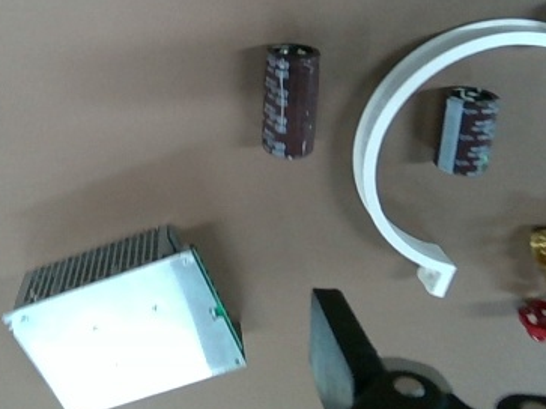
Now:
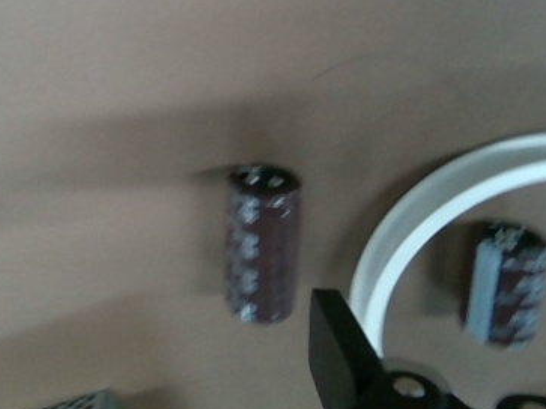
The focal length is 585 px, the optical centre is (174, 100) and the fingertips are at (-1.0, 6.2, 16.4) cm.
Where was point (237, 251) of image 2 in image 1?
[272, 102]
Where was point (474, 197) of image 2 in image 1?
[445, 60]
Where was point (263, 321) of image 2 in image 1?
[291, 157]
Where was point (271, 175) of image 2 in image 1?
[297, 48]
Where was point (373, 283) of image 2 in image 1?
[368, 135]
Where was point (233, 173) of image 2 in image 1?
[268, 47]
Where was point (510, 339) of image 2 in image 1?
[469, 167]
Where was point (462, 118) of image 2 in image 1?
[438, 7]
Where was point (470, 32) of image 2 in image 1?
out of view
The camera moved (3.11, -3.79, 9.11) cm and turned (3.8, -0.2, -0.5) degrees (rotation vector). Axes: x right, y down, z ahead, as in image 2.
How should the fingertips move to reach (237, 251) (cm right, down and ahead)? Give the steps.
Same point in image 1: (272, 102)
Lens distortion: small
With the camera's turn undone = (272, 102) rotated by (-3.8, 0.2, 0.5) degrees = (274, 142)
Disparity in y = 142 - 251 = -109 px
Pixels from centre = 142 - 100 = 42 px
Depth = (focal length × move down - pixels from centre × move ahead) / disparity = (585 × (-3.79) - 42 × 9.11) / (-109) = (-2217.15 - 382.62) / (-109) = -2599.77 / (-109) = 23.9 cm
Right of the camera = (x - centre x) × depth / focal length = (237 - 174) × 23.9 / 585 = 2.6 cm
Down from the camera = (y - centre y) × depth / focal length = (251 - 100) × 23.9 / 585 = 6.2 cm
From the fingertips = (right, down, depth) - fingertips = (2.6, 6.2, 23.9) - (-1.0, 6.2, 16.4) = (3.6, 0.0, 7.5) cm
Between the fingers? no
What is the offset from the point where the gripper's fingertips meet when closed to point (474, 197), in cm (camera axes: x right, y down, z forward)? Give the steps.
Same point in image 1: (445, 60)
Lens distortion: small
With the camera's turn undone = (445, 60) rotated by (-3.8, 0.2, 0.5) degrees = (447, 101)
Disparity in y = 101 - 197 = -96 px
Pixels from centre = 101 - 100 = 1 px
Depth = (focal length × move down - pixels from centre × move ahead) / disparity = (585 × (-3.79) - 1 × 9.11) / (-96) = (-2217.15 - 9.11) / (-96) = -2226.26 / (-96) = 23.2 cm
Right of the camera = (x - centre x) × depth / focal length = (474 - 174) × 23.2 / 585 = 11.9 cm
Down from the camera = (y - centre y) × depth / focal length = (197 - 100) × 23.2 / 585 = 3.8 cm
From the fingertips = (right, down, depth) - fingertips = (11.9, 3.8, 23.2) - (-1.0, 6.2, 16.4) = (12.9, -2.4, 6.8) cm
Between the fingers? no
